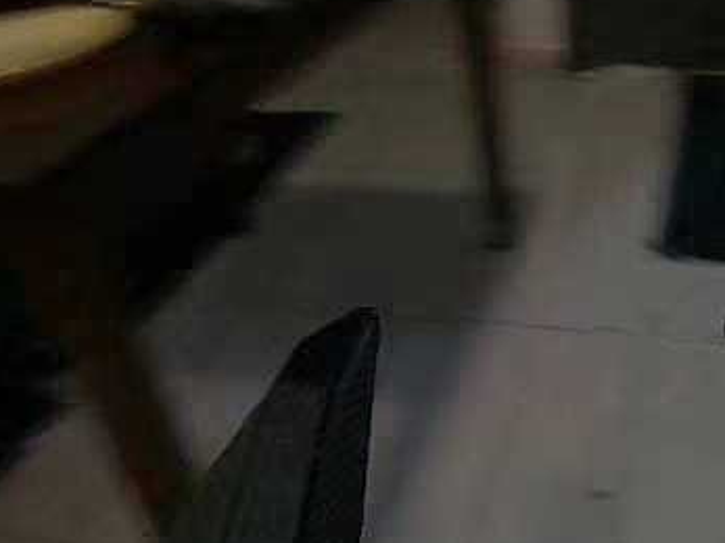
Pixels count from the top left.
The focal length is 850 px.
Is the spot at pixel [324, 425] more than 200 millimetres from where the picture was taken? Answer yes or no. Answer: no
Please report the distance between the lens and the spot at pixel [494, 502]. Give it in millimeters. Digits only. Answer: 1079
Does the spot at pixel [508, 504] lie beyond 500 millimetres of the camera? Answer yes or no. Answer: yes
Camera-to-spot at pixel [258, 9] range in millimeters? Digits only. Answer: 754
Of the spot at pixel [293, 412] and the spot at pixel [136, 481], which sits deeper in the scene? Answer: spot at pixel [136, 481]
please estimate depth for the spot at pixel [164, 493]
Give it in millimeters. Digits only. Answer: 676
